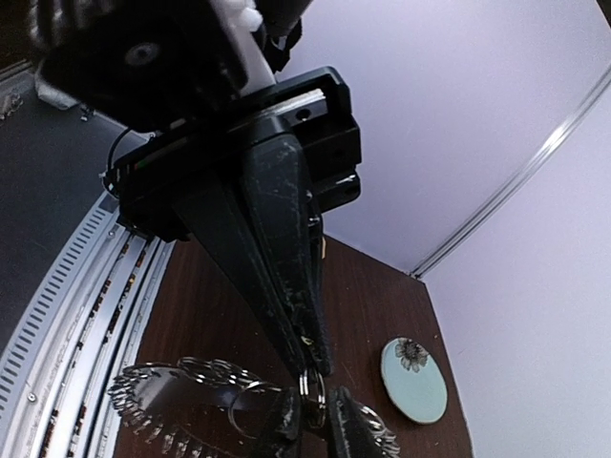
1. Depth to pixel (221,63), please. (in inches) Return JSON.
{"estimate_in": 2.5}
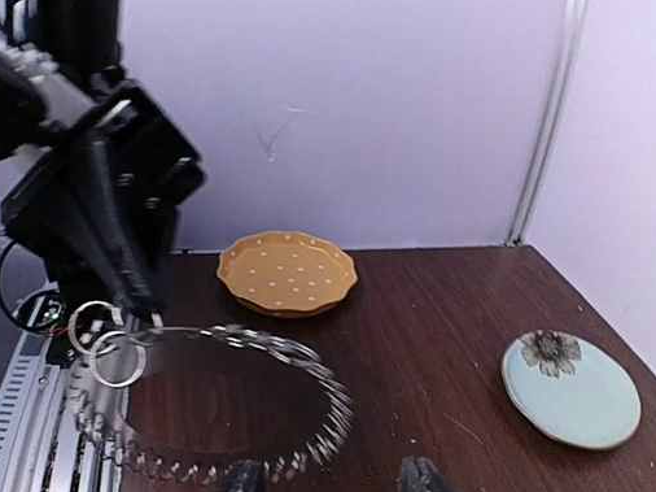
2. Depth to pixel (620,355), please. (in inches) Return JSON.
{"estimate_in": 21.6}
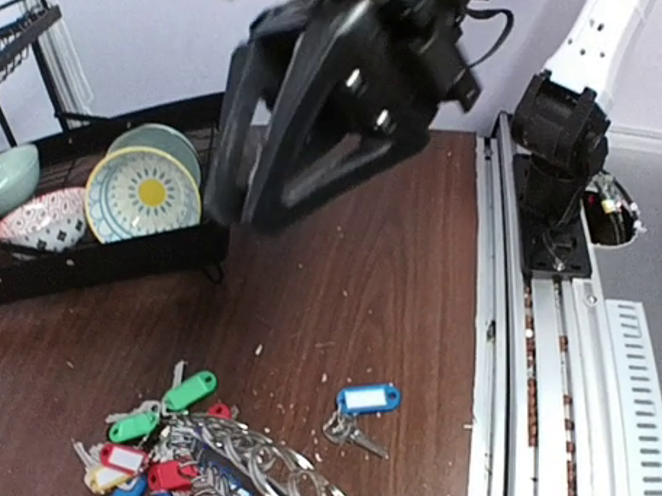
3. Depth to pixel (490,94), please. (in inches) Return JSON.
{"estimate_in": 24.0}
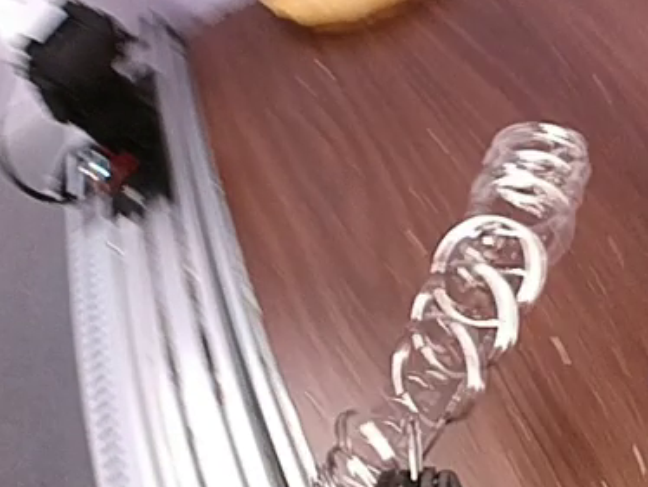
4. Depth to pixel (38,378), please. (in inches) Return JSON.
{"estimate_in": 17.6}
